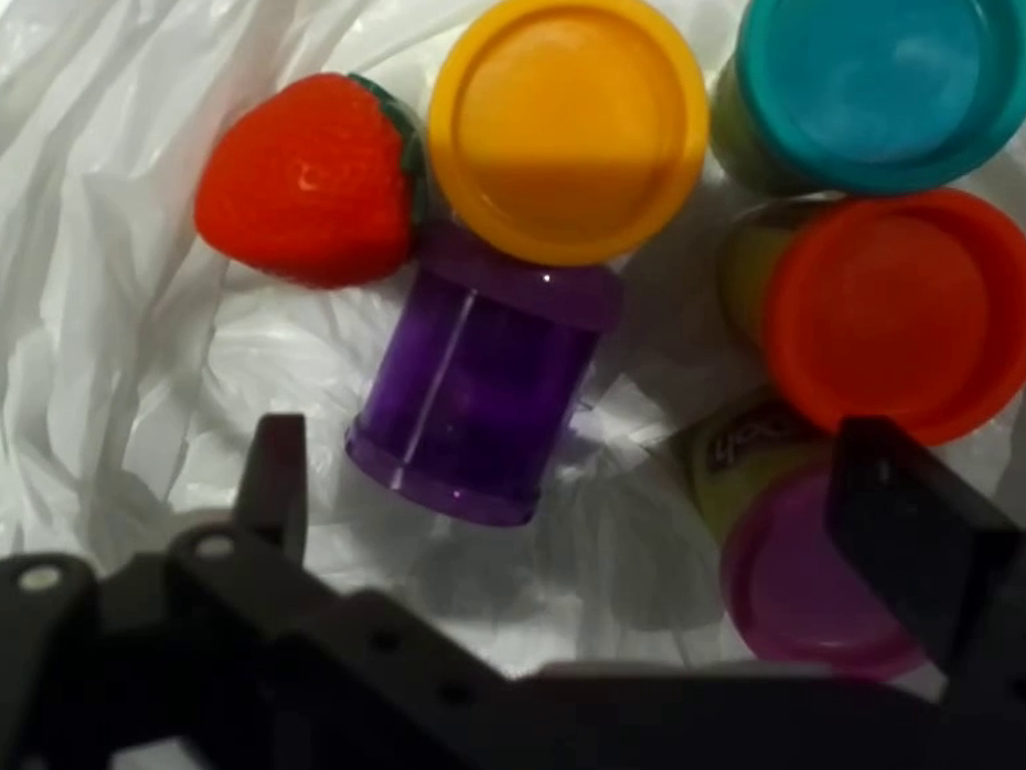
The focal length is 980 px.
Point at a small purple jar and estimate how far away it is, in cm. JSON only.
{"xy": [457, 429], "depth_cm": 20.5}
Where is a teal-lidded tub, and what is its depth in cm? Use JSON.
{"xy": [879, 82], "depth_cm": 18.0}
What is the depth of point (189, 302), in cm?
23.2
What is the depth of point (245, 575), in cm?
10.9
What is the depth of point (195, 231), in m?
0.221
